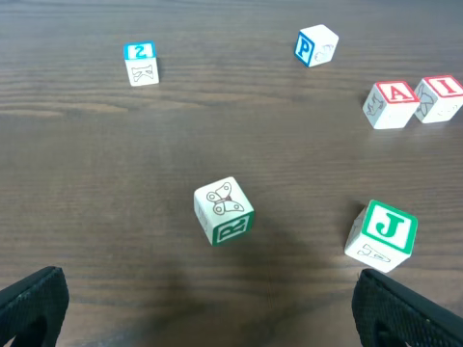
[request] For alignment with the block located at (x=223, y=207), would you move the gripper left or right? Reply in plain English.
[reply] Relative to the end effector, the block located at (x=223, y=207) falls on the right.
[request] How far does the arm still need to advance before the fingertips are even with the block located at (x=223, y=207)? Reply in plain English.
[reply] Moving straight along its axis, the tool tip reaches the level of the block located at (x=223, y=207) after 0.099m.
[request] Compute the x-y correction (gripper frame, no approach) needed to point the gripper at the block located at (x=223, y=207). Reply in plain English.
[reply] In the tool frame, pointing the fingers straight at the block located at (x=223, y=207) calls for a shift of 0.011m right and 0.035m down.
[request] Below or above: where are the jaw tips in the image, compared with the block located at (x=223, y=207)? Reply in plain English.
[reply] In the image, the jaw tips are below the block located at (x=223, y=207).
